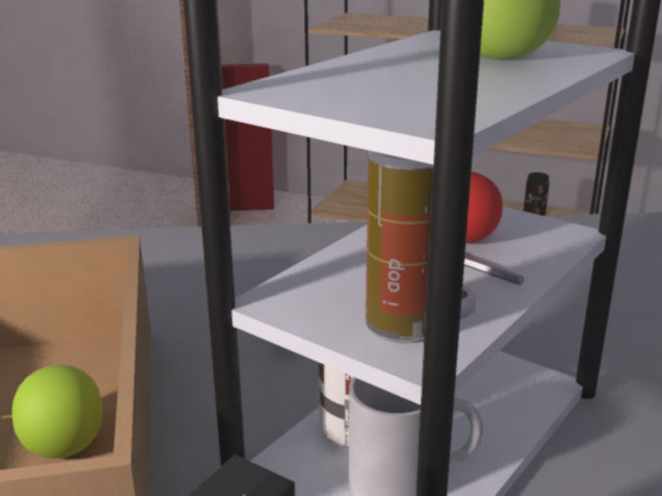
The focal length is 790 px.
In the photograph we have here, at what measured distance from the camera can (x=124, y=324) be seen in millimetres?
687

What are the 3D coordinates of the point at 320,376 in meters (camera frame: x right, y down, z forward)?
(-0.009, 0.112, 0.688)

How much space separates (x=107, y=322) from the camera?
2.895 ft

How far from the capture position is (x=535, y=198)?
217.9 centimetres

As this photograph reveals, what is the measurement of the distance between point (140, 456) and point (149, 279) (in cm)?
44.4

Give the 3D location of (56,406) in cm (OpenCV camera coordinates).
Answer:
(-23.1, 13.4, 66.3)

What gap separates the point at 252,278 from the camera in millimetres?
1028

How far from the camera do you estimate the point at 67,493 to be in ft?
1.711

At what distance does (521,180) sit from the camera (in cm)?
276.1

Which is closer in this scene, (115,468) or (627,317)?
(115,468)

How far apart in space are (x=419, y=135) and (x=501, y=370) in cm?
42.9

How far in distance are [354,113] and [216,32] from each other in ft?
0.354

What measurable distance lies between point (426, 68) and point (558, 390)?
36.1 centimetres

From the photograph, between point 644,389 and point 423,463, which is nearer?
point 423,463

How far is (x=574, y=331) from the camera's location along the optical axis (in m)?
0.905

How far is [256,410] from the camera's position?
771 millimetres

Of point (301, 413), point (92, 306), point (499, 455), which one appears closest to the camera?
point (499, 455)
